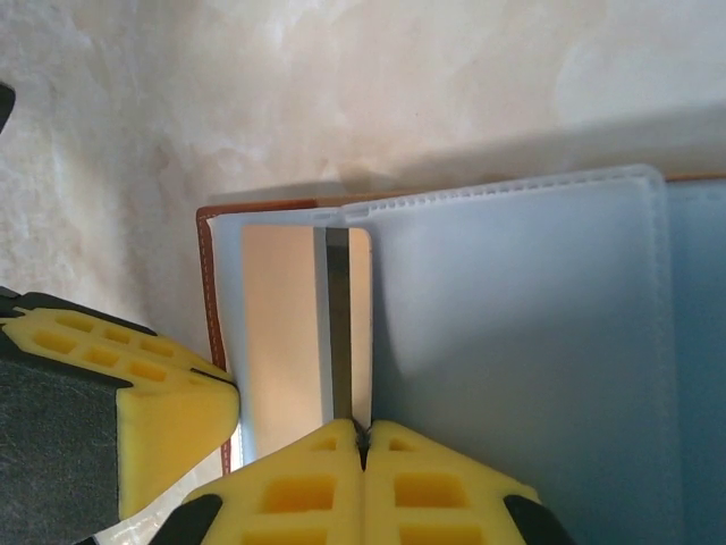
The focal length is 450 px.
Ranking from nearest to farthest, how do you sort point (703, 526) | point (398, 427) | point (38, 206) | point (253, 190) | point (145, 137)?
1. point (703, 526)
2. point (398, 427)
3. point (253, 190)
4. point (145, 137)
5. point (38, 206)

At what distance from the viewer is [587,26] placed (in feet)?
0.221

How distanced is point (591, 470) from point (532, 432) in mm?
10

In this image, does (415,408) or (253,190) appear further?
(253,190)

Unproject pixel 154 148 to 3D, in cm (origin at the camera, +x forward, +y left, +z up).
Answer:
(16.5, 7.7, 4.8)

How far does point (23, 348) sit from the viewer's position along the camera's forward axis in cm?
10.6

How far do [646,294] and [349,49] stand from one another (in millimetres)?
77

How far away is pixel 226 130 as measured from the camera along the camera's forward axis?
0.133 m

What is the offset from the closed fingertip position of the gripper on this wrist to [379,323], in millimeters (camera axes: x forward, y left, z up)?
(0, -3, 26)

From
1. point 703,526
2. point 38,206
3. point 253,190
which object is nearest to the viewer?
point 703,526

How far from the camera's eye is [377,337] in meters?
0.094

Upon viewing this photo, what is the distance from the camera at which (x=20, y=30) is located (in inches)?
9.85

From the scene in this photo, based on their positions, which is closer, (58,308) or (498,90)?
(498,90)

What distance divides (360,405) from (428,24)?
0.077m

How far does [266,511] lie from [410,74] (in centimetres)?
8.2

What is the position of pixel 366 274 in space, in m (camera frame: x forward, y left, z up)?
(0.089, -0.001, 0.001)

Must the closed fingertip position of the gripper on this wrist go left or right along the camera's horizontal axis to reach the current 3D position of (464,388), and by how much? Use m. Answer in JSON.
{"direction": "right", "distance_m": 0.018}

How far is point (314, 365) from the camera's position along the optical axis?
0.104m

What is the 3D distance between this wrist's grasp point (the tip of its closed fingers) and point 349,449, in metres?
0.016

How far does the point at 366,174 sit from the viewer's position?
3.92 inches

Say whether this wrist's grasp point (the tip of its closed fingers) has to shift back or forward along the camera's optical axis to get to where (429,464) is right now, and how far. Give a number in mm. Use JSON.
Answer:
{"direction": "back", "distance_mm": 21}

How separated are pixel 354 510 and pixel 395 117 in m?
0.073

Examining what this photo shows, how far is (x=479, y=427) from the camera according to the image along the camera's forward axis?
0.268 feet

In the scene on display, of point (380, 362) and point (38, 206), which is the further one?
point (38, 206)

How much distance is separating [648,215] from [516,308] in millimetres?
24

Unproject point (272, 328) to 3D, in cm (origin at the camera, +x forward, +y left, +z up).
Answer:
(11.6, 2.4, -1.3)

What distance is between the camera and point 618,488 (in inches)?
2.67
